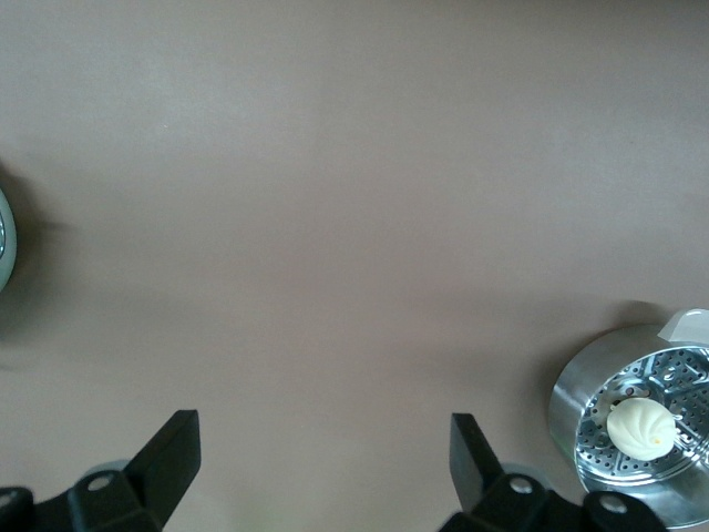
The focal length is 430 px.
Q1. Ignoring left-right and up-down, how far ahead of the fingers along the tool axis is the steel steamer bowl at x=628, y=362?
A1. It's 12.0 in.

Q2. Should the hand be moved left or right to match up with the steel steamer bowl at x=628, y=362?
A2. Right, I think.

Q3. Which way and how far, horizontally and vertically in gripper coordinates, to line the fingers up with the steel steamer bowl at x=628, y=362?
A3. It's 12.6 in to the right and 3.3 in down.

